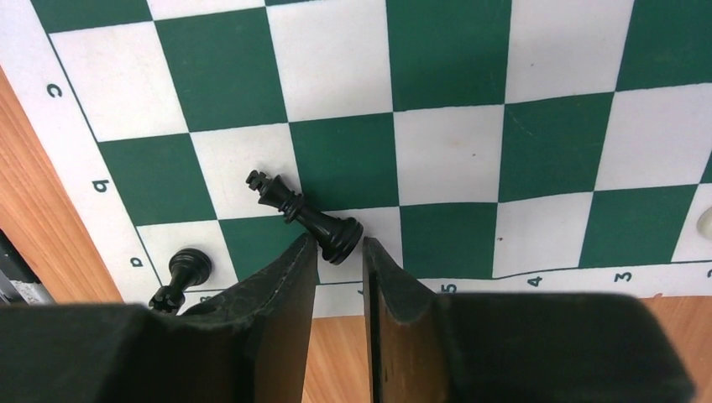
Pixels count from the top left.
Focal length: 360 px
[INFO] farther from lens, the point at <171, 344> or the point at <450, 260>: point at <450, 260>
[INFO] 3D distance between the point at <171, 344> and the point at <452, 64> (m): 0.110
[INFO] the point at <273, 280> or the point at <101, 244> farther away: point at <101, 244>
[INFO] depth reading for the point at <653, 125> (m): 0.123
